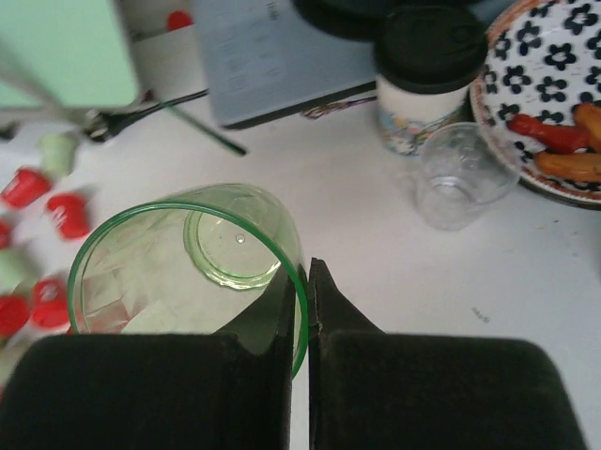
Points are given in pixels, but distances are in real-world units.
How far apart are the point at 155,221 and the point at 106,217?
0.283m

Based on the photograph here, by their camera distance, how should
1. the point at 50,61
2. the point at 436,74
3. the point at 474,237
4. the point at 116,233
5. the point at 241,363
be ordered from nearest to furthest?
the point at 241,363 < the point at 116,233 < the point at 436,74 < the point at 474,237 < the point at 50,61

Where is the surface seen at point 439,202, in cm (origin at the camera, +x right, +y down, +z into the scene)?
(10.4, -1.9, 28.3)

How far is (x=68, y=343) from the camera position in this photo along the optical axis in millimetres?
34

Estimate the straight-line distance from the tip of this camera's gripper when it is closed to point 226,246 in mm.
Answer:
40

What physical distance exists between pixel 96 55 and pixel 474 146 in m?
0.368

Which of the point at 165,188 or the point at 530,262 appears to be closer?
the point at 530,262

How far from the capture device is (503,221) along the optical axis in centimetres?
33.5

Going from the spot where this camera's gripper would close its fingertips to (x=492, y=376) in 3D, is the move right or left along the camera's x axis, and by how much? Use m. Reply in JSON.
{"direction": "right", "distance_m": 0.022}

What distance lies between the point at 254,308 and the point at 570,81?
1.274 ft

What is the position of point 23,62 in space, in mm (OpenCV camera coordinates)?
(-290, -172, 379)

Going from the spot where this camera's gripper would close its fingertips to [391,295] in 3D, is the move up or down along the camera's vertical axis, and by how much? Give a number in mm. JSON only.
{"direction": "down", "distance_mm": 42}

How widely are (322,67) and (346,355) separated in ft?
1.267

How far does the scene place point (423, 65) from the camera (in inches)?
10.44

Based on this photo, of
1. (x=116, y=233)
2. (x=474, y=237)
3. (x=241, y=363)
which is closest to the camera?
(x=241, y=363)

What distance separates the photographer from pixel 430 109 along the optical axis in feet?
0.987

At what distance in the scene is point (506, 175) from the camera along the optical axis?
0.948 ft

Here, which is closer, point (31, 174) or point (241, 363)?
point (241, 363)

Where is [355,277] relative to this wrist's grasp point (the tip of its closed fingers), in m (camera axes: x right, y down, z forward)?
(0.053, 0.027, 0.185)

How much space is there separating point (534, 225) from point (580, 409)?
14.9 centimetres

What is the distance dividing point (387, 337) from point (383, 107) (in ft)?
1.069

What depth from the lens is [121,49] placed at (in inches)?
13.87

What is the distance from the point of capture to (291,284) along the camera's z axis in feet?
0.374

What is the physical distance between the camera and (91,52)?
1.182 feet

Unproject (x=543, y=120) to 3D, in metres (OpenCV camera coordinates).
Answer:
(0.219, -0.098, 0.333)

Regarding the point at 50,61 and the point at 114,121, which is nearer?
the point at 50,61

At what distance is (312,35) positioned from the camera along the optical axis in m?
0.396
